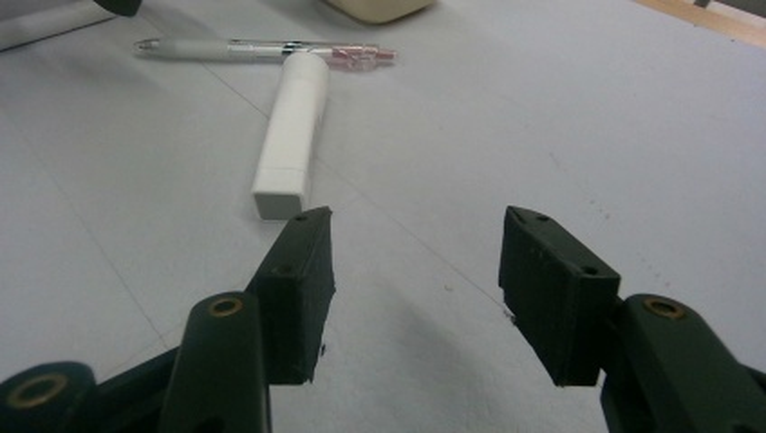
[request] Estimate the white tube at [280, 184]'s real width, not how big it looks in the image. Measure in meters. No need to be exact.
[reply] The white tube at [280, 184] is approximately 0.02 m in width.
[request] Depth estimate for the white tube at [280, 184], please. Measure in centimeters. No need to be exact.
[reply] The depth of the white tube at [280, 184] is 14 cm.
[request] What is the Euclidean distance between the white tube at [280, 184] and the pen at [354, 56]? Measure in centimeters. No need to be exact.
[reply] From the white tube at [280, 184] to the pen at [354, 56] it is 12 cm.
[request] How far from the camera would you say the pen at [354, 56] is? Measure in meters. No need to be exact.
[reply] The camera is separated from the pen at [354, 56] by 0.23 m.
